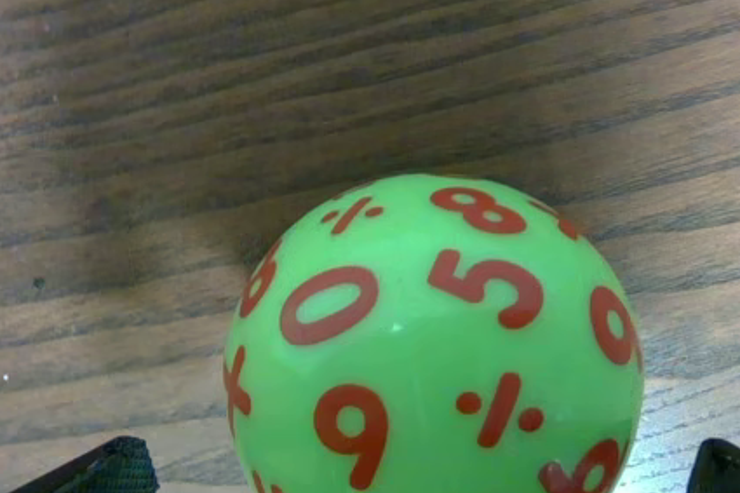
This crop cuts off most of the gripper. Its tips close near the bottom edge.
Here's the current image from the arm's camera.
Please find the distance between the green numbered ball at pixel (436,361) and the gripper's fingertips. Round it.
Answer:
Approximately 0.04 meters.
